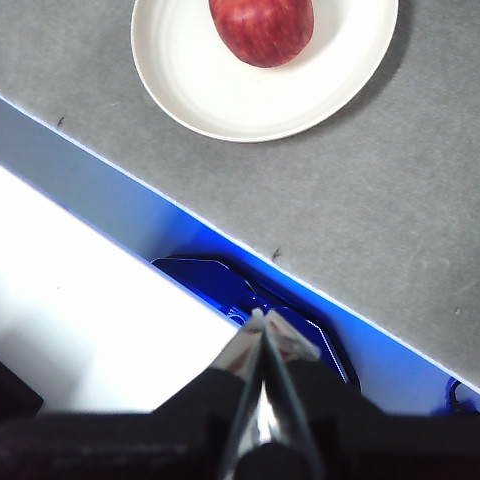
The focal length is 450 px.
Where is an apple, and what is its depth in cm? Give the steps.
Position in the image: (267, 32)
Opposite edges: (219, 34), (311, 34)
Apparent size = 311 - 219 = 92 px
Real size ≈ 6.5 cm
Distance = focal length · real size / apparent size = 450 · 6.5 / 92 = 31.8 cm
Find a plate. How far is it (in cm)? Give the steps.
Position in the image: (227, 99)
Opposite edges: (137, 71), (374, 71)
Apparent size = 374 - 137 = 237 px
Real size ≈ 18.3 cm
Distance = focal length · real size / apparent size = 450 · 18.3 / 237 = 34.7 cm
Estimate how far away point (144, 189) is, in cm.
36.9
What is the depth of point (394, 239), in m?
0.317
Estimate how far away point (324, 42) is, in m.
0.347
